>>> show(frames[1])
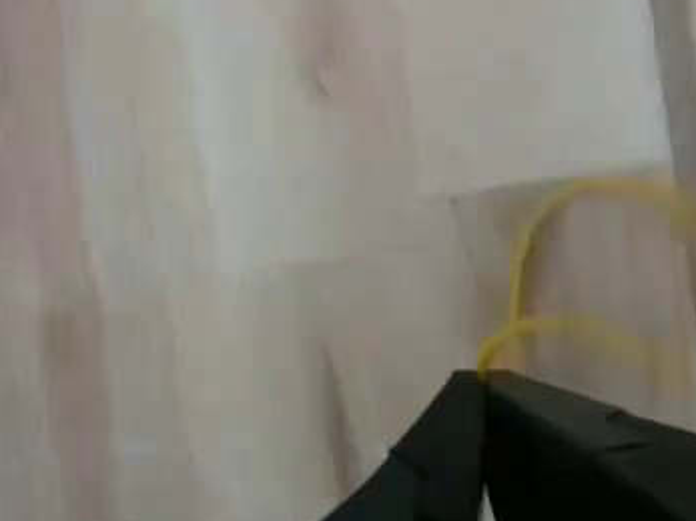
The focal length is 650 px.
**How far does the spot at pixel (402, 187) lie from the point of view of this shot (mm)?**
From the lens, the spot at pixel (402, 187) is about 127 millimeters away.

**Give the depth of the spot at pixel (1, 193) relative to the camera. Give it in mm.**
The range from the camera to the spot at pixel (1, 193) is 154 millimeters.

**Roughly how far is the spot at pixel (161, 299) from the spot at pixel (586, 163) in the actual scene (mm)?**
The direct distance between the spot at pixel (161, 299) and the spot at pixel (586, 163) works out to 91 millimeters.

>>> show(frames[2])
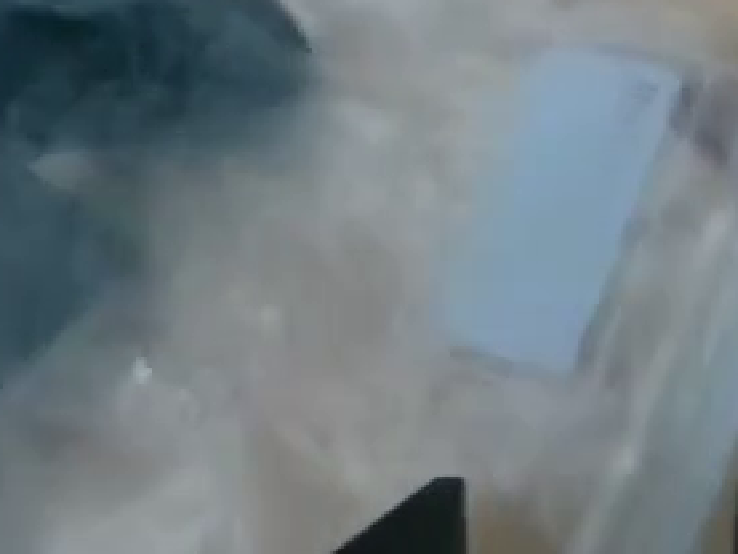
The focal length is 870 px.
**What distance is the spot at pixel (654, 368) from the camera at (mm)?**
Seen from the camera, the spot at pixel (654, 368) lies at a depth of 116 millimeters.

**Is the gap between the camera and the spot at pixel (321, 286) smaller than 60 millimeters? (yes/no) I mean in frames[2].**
No.

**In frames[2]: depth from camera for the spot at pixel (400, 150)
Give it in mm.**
Along the camera's viewing axis, the spot at pixel (400, 150) is 140 millimeters out.

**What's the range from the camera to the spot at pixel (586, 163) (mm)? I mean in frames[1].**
The spot at pixel (586, 163) appears at a camera distance of 117 millimeters.

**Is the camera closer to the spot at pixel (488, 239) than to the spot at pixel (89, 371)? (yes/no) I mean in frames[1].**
Yes.

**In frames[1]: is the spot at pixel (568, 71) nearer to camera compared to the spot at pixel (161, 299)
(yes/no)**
Yes.

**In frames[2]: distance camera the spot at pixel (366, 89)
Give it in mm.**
The distance from the camera to the spot at pixel (366, 89) is 146 millimeters.

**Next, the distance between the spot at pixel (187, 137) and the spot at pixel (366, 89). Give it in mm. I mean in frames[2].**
The actual distance between the spot at pixel (187, 137) and the spot at pixel (366, 89) is close to 32 millimeters.

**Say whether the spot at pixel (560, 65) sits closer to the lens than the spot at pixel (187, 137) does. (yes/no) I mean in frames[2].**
Yes.

